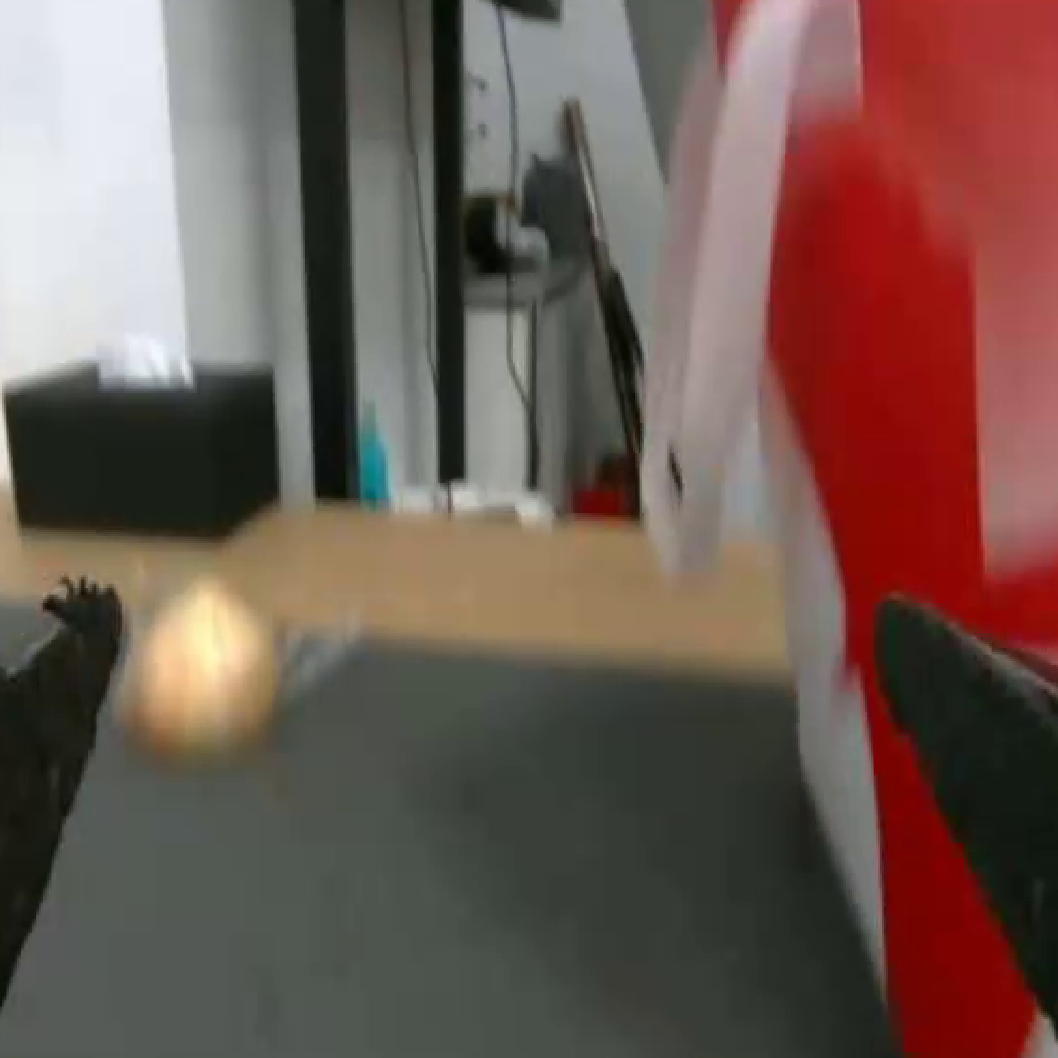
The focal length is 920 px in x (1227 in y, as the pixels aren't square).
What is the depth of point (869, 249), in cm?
21.5
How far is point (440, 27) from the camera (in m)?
1.330
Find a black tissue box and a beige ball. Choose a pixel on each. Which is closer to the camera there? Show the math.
Black tissue box: pixel (109, 455), depth ≈ 75.5 cm
Beige ball: pixel (203, 686), depth ≈ 45.4 cm
Depths: 45.4 < 75.5
Answer: beige ball
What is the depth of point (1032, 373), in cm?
18.8
